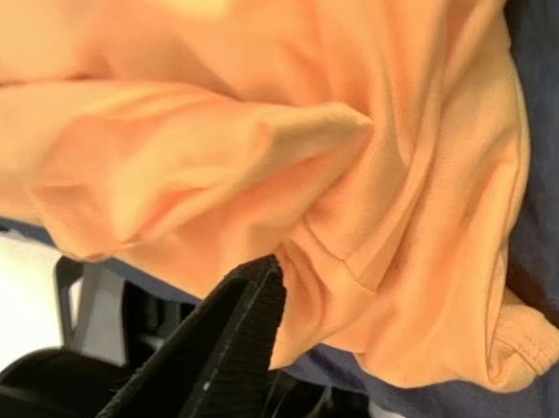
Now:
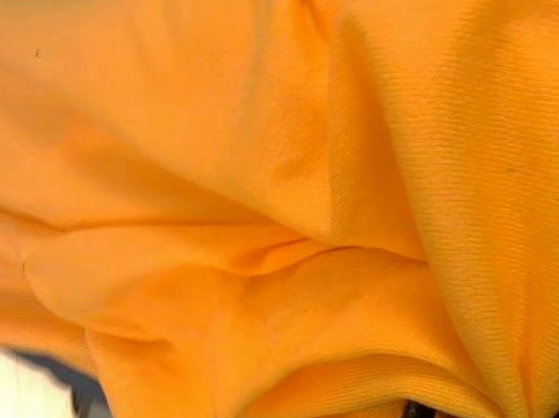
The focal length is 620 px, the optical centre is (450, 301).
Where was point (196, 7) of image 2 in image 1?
out of view
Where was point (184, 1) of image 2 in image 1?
out of view
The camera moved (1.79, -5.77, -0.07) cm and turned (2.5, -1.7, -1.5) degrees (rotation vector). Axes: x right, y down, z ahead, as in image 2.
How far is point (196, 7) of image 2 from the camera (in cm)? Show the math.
Match in image 1: out of view, so can't triangulate
Depth by eye ~ 13.3 cm
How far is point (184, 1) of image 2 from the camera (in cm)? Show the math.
Match in image 1: out of view, so can't triangulate
Depth by eye ~ 13.5 cm
